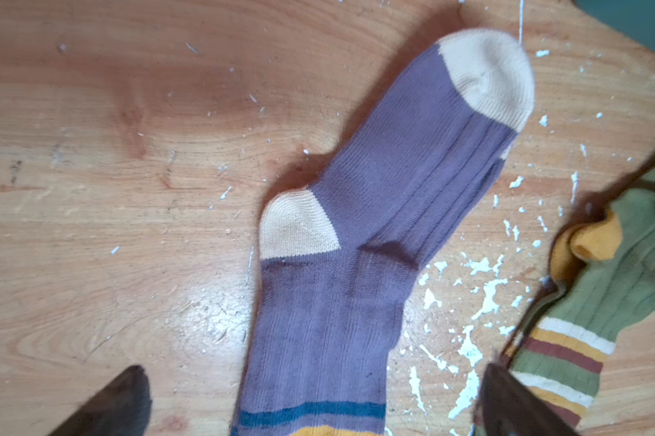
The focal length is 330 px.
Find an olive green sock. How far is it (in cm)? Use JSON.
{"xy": [629, 266], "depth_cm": 25.8}
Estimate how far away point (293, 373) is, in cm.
21.0
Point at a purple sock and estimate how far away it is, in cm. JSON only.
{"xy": [367, 240], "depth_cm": 20.8}
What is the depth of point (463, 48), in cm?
19.0
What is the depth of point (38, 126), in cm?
16.8
